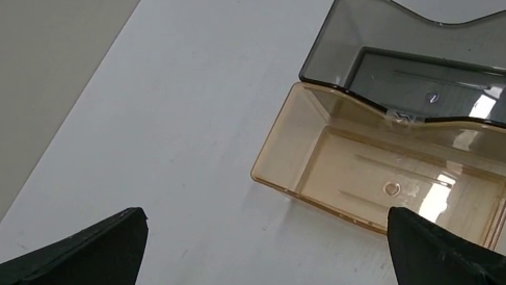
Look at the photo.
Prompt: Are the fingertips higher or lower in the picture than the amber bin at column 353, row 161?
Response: lower

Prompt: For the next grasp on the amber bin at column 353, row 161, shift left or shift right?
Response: right

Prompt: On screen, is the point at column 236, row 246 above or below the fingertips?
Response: below

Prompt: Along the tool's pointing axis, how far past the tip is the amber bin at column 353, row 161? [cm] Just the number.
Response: 13.2

